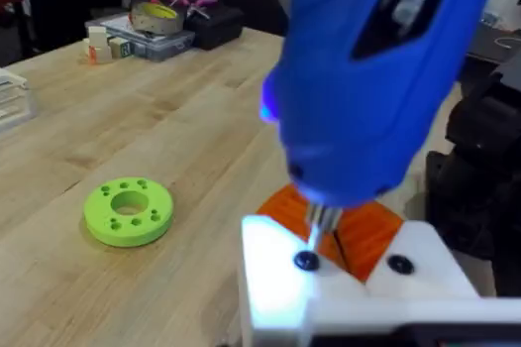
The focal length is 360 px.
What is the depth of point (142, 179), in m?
0.401
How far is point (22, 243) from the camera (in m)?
0.340
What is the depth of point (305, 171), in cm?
10.0
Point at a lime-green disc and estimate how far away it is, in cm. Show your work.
Location: (128, 207)
Endpoints: (84, 212), (171, 212)
Size in pixels = 171 − 84 = 87 px
Actual size ≈ 8.5 cm
Distance = focal length × actual size / size in pixels = 360 × 8.5 / 87 = 35.2 cm
